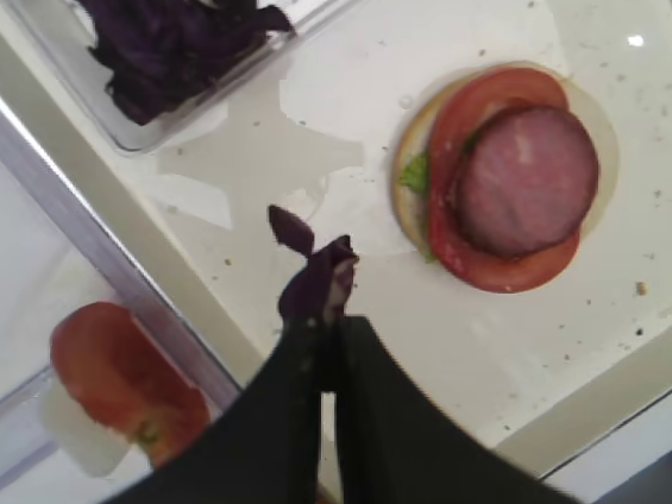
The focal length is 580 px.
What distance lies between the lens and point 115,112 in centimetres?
23.2

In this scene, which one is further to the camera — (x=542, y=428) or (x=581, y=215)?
(x=542, y=428)

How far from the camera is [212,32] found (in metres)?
0.20

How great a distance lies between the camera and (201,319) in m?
0.25

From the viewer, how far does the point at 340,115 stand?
24.5cm

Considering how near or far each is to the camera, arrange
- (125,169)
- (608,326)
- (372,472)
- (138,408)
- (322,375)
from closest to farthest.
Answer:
(372,472) < (322,375) < (138,408) < (125,169) < (608,326)

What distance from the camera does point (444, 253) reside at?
0.782 ft

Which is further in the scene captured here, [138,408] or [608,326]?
[608,326]

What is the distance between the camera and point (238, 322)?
26.6 cm

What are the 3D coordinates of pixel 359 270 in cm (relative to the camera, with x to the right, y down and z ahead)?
(1.1, 0.8, 26.7)

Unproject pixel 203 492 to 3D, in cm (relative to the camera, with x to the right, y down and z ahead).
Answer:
(-1.3, 2.4, 6.1)

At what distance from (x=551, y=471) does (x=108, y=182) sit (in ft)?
0.80

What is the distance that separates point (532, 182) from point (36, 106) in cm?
19.3

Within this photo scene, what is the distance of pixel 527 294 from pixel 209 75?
17.7 centimetres

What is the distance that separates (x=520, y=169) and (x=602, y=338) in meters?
0.12

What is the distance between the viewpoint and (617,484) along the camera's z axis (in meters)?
0.32

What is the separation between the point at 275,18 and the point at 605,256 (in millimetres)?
189

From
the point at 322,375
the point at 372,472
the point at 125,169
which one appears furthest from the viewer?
the point at 125,169

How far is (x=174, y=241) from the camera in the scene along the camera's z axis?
0.25m

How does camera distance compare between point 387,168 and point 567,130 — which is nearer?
point 567,130

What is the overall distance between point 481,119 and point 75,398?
0.18 m

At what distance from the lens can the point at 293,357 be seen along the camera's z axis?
98 millimetres

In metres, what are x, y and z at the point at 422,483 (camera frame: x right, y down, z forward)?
(0.009, 0.024, 0.063)
